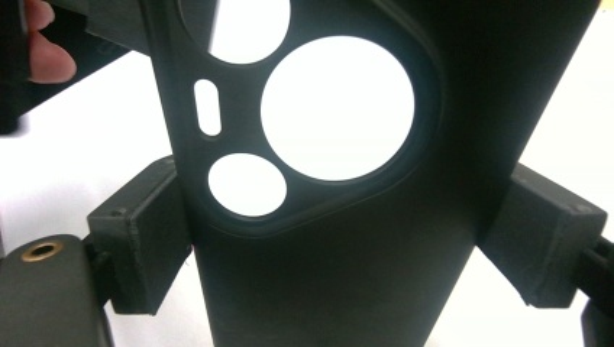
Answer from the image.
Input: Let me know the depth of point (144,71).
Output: 0.375 m
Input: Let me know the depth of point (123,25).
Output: 0.094 m
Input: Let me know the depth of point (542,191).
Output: 0.071 m
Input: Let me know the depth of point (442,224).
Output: 0.079 m
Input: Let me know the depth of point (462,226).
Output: 0.080 m
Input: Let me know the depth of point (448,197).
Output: 0.075 m
